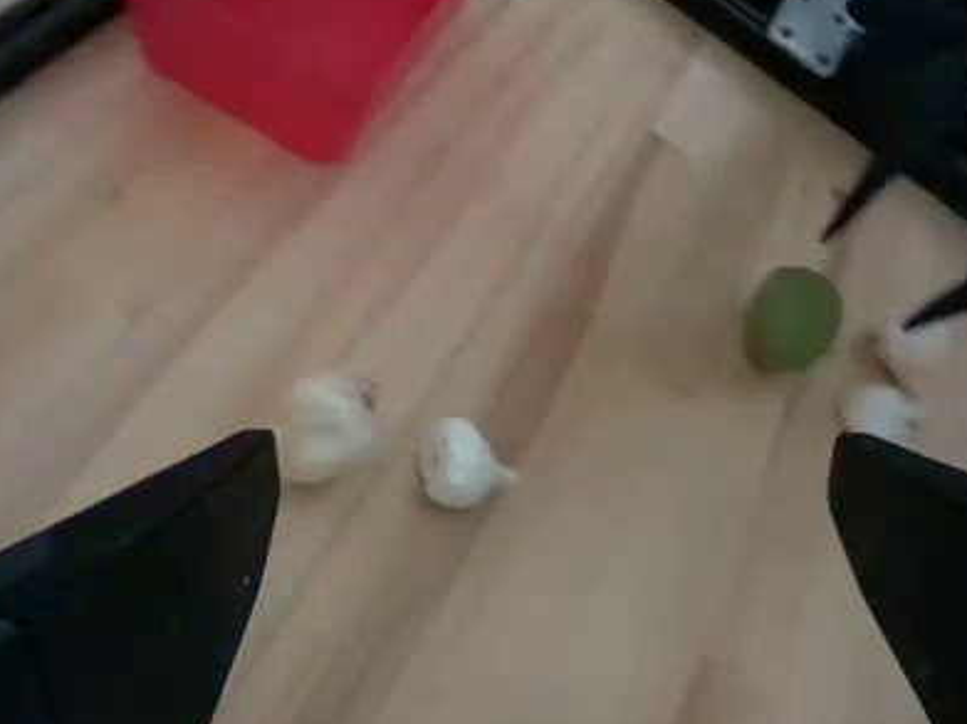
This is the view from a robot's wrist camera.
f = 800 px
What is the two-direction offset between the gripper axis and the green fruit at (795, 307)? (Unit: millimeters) Right: 141 mm, down: 69 mm.
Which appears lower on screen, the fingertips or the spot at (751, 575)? The spot at (751, 575).
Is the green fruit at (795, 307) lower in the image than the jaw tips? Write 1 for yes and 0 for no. 0.
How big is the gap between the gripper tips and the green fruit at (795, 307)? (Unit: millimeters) 330 mm.
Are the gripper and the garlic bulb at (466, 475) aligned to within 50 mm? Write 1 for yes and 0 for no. 0
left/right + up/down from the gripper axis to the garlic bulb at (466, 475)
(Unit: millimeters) Left: 22 mm, down: 103 mm.
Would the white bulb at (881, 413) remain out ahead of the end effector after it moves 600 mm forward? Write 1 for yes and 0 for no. 0
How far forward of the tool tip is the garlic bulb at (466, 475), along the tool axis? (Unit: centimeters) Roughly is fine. 18 cm.
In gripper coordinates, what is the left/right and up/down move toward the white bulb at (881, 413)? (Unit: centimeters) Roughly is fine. Right: 19 cm, down: 13 cm.
